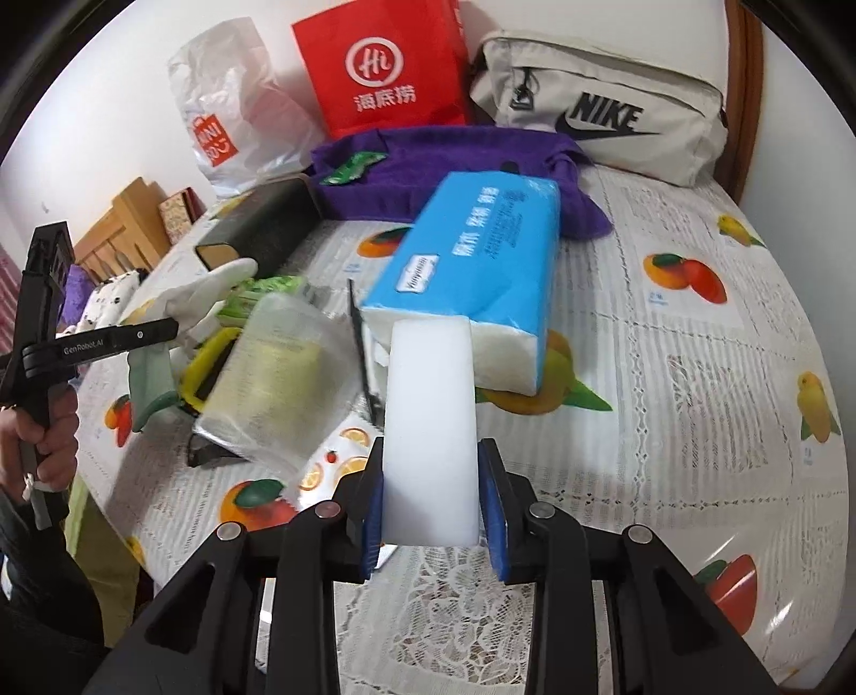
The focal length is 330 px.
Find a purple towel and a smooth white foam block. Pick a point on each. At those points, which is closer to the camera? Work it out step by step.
Purple towel: pixel (394, 191), depth ≈ 27.5 cm
Smooth white foam block: pixel (429, 433), depth ≈ 10.8 cm
Comparison: 10.8 < 27.5
Closer to the camera: smooth white foam block
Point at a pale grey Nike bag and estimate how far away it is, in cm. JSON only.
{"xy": [643, 116], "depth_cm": 25.6}
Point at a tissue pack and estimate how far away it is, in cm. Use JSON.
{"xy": [476, 256], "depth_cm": 16.0}
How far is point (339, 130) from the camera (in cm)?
42.9
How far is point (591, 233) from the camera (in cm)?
24.5
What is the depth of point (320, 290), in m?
0.260
